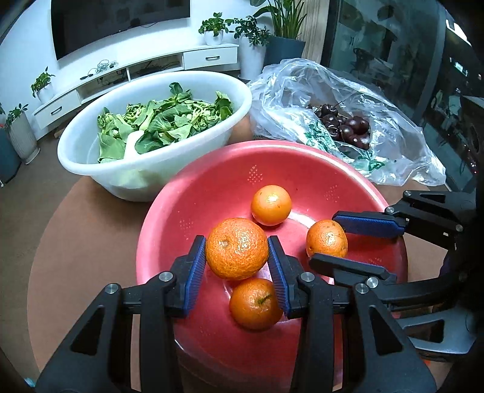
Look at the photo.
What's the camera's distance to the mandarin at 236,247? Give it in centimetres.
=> 10.0 cm.
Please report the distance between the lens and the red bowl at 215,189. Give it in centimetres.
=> 15.2 cm.
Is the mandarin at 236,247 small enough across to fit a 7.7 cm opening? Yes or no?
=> Yes.
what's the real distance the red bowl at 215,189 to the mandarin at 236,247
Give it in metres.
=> 0.065 m.
